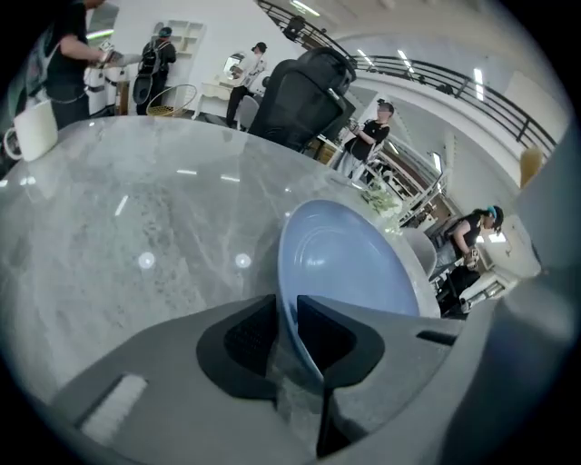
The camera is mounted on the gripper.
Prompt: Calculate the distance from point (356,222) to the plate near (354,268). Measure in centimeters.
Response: ~7.8 centimeters

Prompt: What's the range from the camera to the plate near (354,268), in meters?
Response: ~0.178 meters

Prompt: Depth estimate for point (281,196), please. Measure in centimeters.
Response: ~21.9 centimeters

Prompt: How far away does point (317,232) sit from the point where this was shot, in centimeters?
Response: ~17.9 centimeters

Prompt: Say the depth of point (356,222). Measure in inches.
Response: ~8.5 inches

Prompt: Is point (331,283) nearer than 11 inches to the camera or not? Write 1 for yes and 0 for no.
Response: 1

